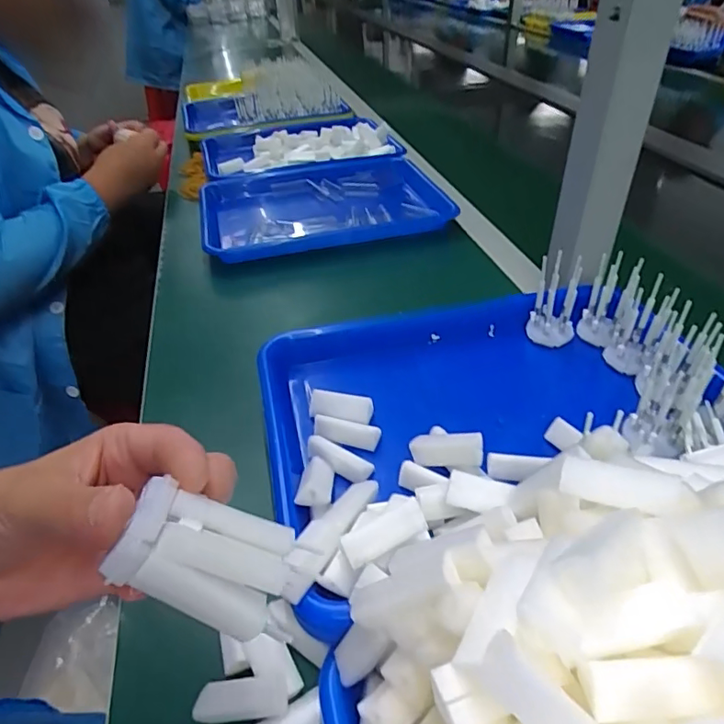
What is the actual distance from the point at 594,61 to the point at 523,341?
8.90 inches

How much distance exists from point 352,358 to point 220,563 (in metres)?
0.300

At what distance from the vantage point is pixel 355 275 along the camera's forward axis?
2.286ft

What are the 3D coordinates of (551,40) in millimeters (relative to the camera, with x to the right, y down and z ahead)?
(809, -1369, 2255)

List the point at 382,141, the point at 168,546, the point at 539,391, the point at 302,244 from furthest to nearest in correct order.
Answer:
1. the point at 382,141
2. the point at 302,244
3. the point at 539,391
4. the point at 168,546

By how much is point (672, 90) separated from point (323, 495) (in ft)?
6.724

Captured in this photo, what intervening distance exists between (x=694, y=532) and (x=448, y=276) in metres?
0.550

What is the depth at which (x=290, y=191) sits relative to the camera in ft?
2.769

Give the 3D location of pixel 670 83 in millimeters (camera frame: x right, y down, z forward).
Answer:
(1009, -913, 1732)

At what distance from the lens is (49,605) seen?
223 mm

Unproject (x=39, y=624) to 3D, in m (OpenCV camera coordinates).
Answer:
(-0.489, 0.397, 0.801)

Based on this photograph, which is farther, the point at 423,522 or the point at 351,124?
the point at 351,124

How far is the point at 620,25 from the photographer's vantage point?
378 millimetres

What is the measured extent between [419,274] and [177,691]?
1.795ft

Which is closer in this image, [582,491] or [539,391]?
[582,491]

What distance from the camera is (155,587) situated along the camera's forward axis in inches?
6.76

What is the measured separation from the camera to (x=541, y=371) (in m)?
0.476

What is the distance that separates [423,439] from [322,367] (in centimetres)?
13.9

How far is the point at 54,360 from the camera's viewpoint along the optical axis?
0.838 meters

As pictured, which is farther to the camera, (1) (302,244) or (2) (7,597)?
(1) (302,244)

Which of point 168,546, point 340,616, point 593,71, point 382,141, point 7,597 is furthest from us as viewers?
point 382,141

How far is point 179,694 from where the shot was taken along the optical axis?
0.915 feet

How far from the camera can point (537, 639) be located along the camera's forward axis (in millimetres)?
169
